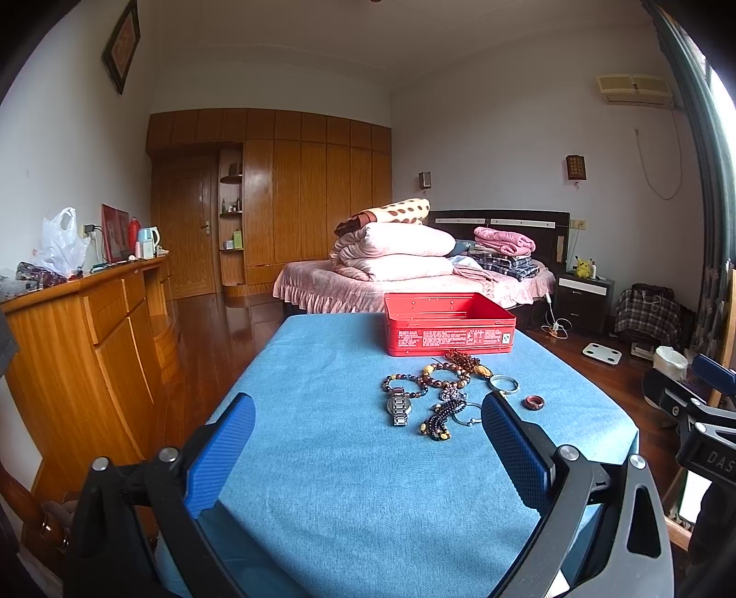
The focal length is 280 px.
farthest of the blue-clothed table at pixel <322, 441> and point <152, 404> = point <152, 404>
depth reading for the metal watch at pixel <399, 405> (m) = 0.3
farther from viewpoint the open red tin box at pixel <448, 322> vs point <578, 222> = point <578, 222>
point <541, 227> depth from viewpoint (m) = 2.3
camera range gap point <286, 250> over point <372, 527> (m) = 3.4
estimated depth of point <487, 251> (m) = 2.1
